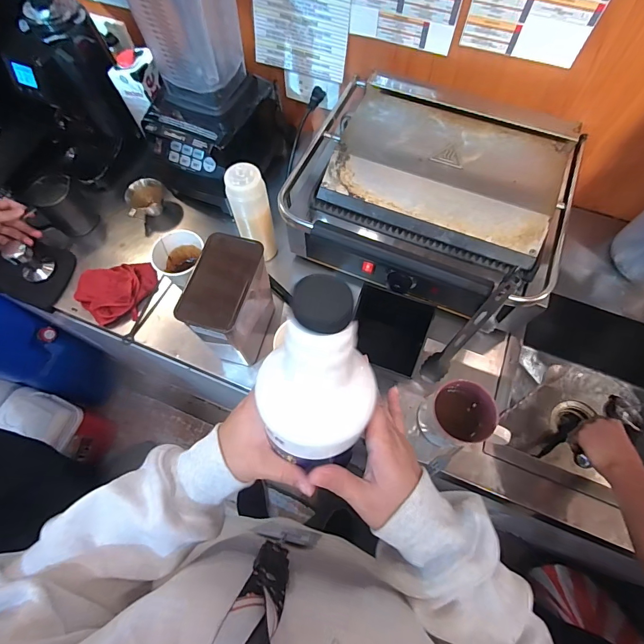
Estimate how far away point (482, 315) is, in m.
0.513
